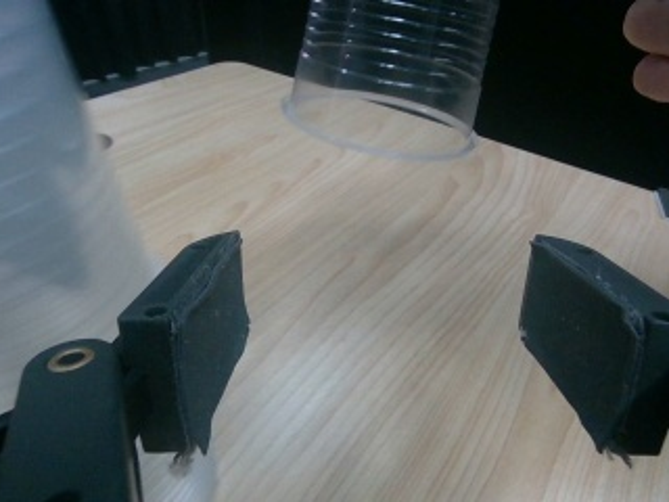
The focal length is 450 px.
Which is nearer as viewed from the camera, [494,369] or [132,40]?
[494,369]

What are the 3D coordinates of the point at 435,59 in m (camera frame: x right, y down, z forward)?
(0.030, -0.056, 0.133)

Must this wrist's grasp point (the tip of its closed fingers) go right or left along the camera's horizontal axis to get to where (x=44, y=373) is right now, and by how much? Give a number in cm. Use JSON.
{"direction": "left", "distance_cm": 5.3}

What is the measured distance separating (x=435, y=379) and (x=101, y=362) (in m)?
0.174

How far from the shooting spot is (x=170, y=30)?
223.6cm

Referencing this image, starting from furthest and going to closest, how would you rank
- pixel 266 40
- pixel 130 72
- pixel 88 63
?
1. pixel 130 72
2. pixel 88 63
3. pixel 266 40

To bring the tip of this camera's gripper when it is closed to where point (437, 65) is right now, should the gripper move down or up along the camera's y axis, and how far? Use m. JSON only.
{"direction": "up", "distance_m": 0.061}

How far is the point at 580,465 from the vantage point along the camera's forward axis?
182 millimetres

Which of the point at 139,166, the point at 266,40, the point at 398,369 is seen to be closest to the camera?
the point at 398,369

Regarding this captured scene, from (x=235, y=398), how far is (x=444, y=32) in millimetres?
165

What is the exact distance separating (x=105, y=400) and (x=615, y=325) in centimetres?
7.7

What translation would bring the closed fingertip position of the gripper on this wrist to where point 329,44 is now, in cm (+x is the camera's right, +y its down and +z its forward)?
(-1.4, -6.9, 2.5)

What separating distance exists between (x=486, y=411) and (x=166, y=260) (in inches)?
7.55

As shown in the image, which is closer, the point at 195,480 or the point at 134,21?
the point at 195,480

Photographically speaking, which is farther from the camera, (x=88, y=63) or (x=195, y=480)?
(x=88, y=63)

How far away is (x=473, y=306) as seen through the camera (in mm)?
252

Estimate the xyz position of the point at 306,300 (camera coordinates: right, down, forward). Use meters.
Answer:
(-0.015, 0.027, 0.250)

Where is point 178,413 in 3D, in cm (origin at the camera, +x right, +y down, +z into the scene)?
(-2.4, 2.5, 7.0)

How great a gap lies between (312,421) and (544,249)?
0.133 meters

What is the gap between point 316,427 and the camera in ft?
0.626

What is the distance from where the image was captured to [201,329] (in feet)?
0.254

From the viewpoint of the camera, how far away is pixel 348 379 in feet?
0.691

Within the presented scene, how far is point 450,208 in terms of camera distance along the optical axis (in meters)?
0.329

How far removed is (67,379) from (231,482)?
131mm

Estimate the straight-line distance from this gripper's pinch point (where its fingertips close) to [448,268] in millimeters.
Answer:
173

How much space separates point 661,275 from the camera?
11.04 inches

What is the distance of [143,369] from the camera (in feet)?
0.225
